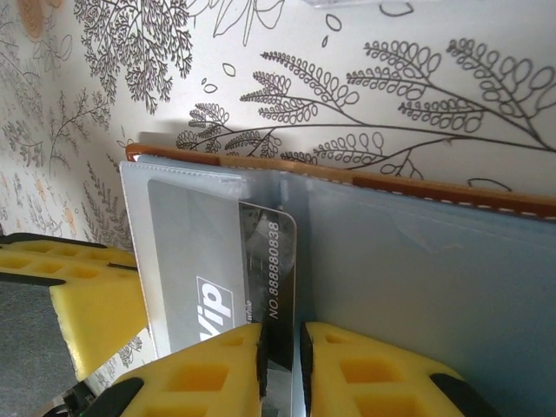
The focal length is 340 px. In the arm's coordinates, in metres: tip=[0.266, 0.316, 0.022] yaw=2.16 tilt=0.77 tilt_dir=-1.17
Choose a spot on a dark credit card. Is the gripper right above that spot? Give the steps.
Dark credit card: at (269, 261)
Spot straight below the gripper: (284, 337)
Error right in the picture ≈ -0.001 m
Error up in the picture ≈ 0.024 m
Picture right, in the arm's axes = (cos(yaw), sin(yaw)) = (cos(2.16), sin(2.16)) = (-0.556, 0.831)
Picture up, in the arm's axes = (-sin(yaw), cos(yaw)) = (-0.831, -0.556)
Move = error right × picture right + error up × picture up = -0.001 × (-0.556, 0.831) + 0.024 × (-0.831, -0.556) = (-0.019, -0.014) m
New position = tip + move = (0.266, 0.316) + (-0.019, -0.014) = (0.247, 0.302) m
Length of the move = √((-0.019)² + (-0.014)²) = 0.024 m
Lined up (within 0.02 m)? 0.024 ≥ 0.02, so no
